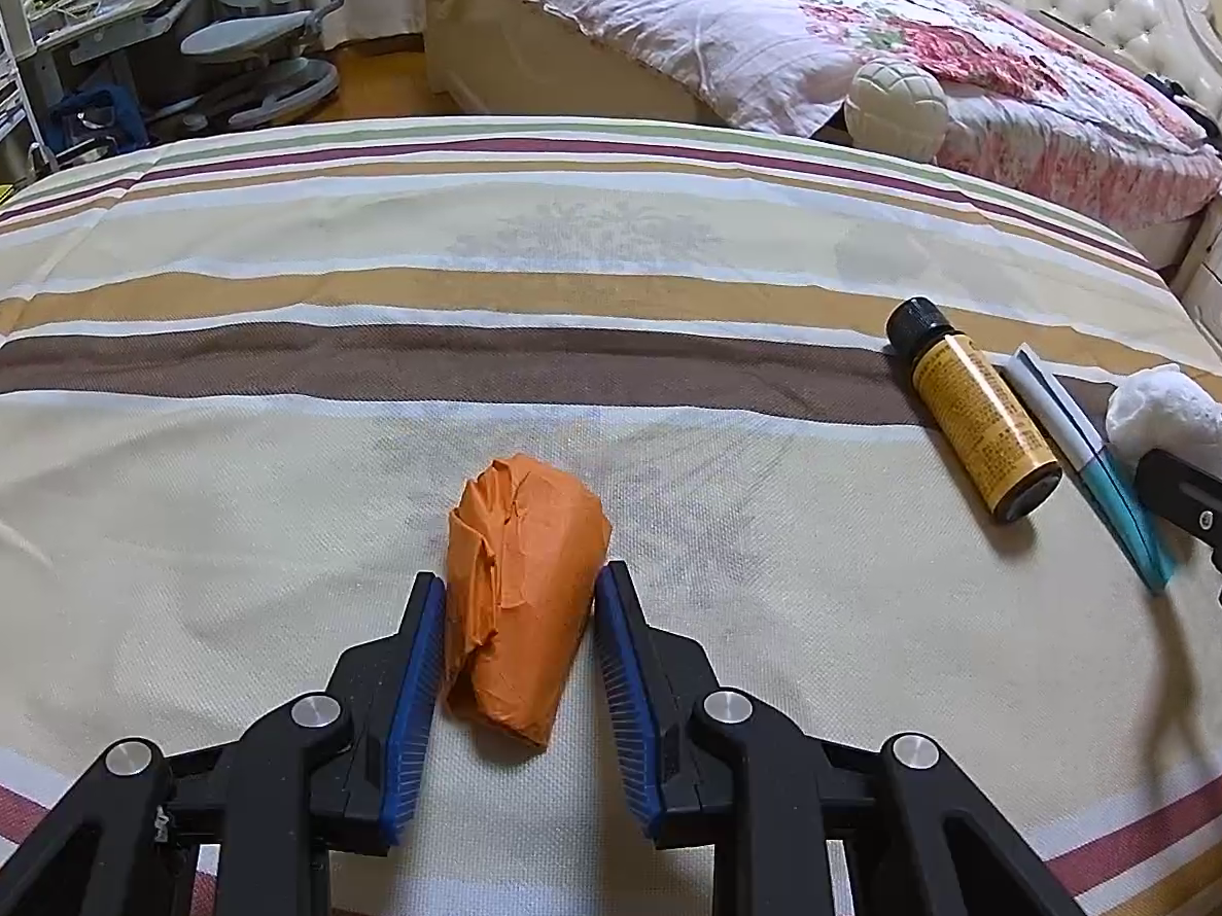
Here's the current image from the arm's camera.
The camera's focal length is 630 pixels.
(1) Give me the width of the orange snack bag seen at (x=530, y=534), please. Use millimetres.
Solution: Around 27 millimetres
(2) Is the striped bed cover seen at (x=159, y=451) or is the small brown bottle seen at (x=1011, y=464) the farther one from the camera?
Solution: The striped bed cover
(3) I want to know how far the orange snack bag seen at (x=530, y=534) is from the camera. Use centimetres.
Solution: Around 11.5 centimetres
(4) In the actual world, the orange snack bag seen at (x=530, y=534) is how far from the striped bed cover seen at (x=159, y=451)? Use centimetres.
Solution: Around 10.7 centimetres
